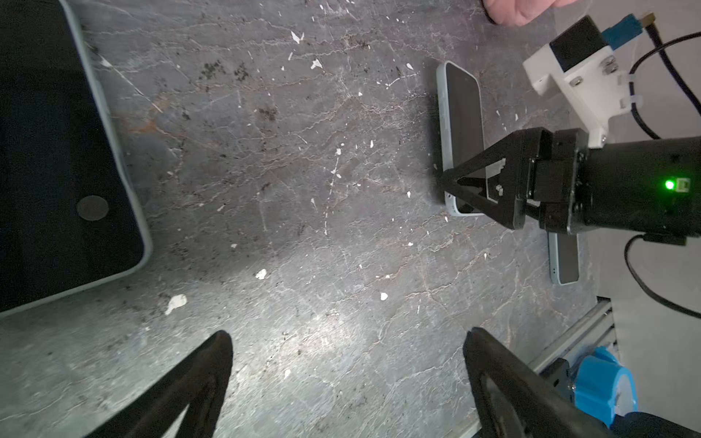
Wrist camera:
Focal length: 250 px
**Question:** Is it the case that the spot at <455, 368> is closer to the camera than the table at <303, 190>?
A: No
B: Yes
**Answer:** A

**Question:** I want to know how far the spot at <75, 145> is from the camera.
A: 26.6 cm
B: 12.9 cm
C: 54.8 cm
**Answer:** B

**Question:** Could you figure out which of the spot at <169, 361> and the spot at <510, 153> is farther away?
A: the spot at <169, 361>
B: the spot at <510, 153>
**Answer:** B

